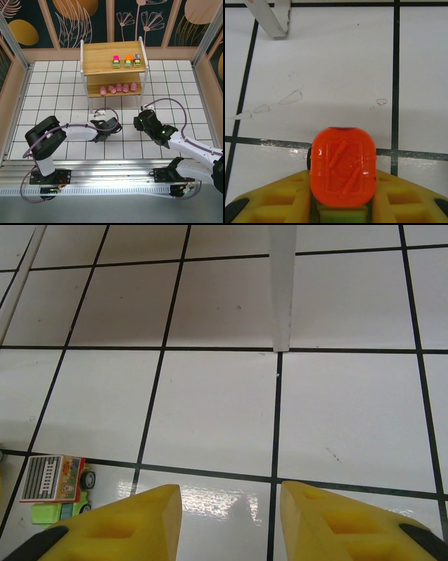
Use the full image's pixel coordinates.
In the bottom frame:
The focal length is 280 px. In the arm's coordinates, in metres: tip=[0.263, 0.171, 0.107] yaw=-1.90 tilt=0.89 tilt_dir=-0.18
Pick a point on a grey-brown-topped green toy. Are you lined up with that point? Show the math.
Grey-brown-topped green toy: at (56, 487)
Going straight down, the gripper lands at: (256, 506)
Error right in the picture ≈ -0.121 m
Error up in the picture ≈ 0.011 m
Picture right, in the arm's axes = (cos(yaw), sin(yaw)) = (cos(-1.90), sin(-1.90)) = (-0.323, -0.946)
Picture up, in the arm's axes = (-sin(yaw), cos(yaw)) = (0.946, -0.323)
Move = error right × picture right + error up × picture up = -0.121 × (-0.323, -0.946) + 0.011 × (0.946, -0.323) = (0.049, 0.111) m
Target = tip + move = (0.263, 0.171) + (0.049, 0.111) = (0.312, 0.282) m
Length of the move = √(0.049² + 0.111²) = 0.121 m
Lined up (within 0.02 m)? 0.121 ≥ 0.02, so no
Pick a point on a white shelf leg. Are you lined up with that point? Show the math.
White shelf leg: at (282, 288)
Going straight down, the gripper lands at: (256, 506)
Error right in the picture ≈ 0.029 m
Error up in the picture ≈ 0.108 m
Picture right, in the arm's axes = (cos(yaw), sin(yaw)) = (cos(-1.90), sin(-1.90)) = (-0.323, -0.946)
Picture up, in the arm's axes = (-sin(yaw), cos(yaw)) = (0.946, -0.323)
Move = error right × picture right + error up × picture up = 0.029 × (-0.323, -0.946) + 0.108 × (0.946, -0.323) = (0.093, -0.062) m
Target = tip + move = (0.263, 0.171) + (0.093, -0.062) = (0.356, 0.109) m
Length of the move = √(0.093² + (-0.062)²) = 0.112 m
Lined up (within 0.02 m)? 0.112 ≥ 0.02, so no
